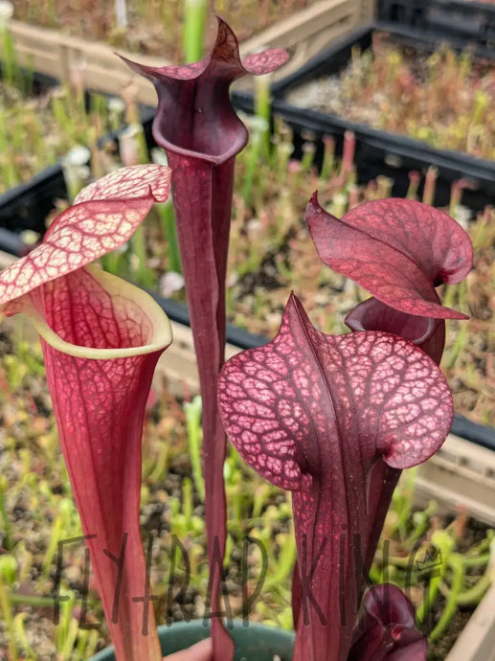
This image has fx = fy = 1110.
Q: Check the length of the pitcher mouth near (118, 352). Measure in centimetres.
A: ~4.9 centimetres.
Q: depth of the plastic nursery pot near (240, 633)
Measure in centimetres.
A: ~56.5 centimetres.
